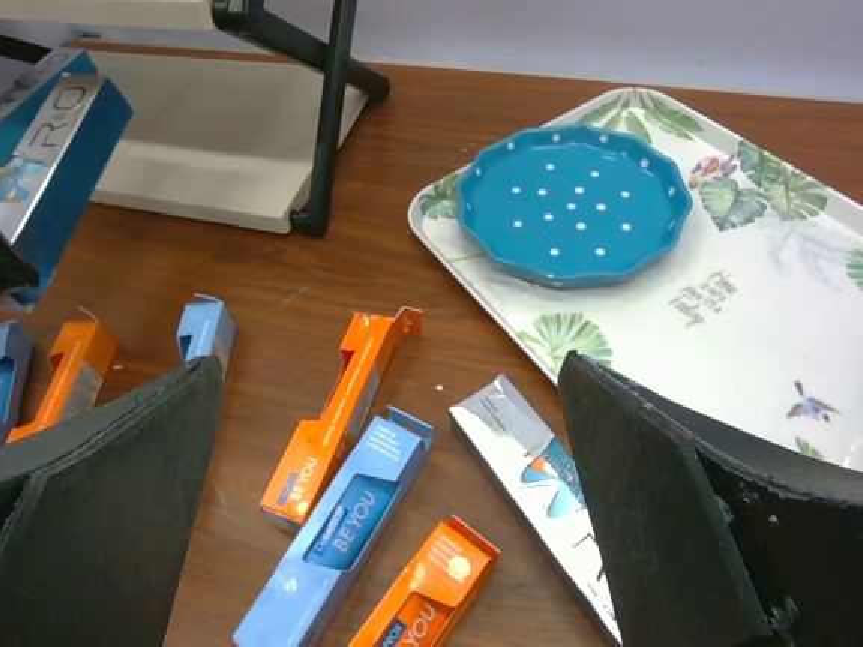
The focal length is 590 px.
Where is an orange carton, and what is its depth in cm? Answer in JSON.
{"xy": [320, 443], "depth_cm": 39.4}
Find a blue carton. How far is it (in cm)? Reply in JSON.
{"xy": [300, 598], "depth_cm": 34.0}
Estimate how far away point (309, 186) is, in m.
0.584
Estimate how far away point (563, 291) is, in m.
0.477
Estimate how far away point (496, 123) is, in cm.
62.8
